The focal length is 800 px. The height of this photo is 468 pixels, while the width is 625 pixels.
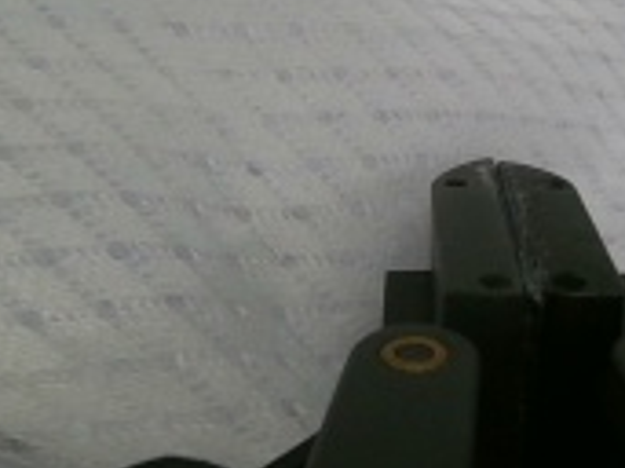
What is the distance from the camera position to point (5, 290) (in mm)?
105

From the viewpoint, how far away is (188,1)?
121 mm

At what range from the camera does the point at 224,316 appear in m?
0.11

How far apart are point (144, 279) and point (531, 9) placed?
7.9 centimetres

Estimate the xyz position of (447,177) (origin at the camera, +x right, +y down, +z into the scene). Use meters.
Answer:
(0.018, -0.007, 0.103)

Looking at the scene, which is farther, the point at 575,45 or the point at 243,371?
the point at 575,45

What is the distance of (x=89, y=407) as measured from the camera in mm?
102

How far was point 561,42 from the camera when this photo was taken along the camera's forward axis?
0.13 meters

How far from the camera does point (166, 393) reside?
9.7 cm

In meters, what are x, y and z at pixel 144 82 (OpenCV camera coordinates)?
(-0.023, -0.022, 0.116)

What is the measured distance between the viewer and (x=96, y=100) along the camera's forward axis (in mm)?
114

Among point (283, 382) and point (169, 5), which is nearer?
point (283, 382)

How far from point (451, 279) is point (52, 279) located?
0.176ft

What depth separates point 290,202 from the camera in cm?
11.6

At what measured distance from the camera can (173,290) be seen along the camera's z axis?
0.11 meters

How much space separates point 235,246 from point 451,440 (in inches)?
2.25

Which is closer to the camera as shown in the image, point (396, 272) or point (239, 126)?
point (396, 272)

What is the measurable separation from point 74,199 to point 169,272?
0.051 feet

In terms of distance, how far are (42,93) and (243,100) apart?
2.7 centimetres

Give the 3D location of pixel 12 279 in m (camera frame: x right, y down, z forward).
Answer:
(-0.037, 0.006, 0.106)
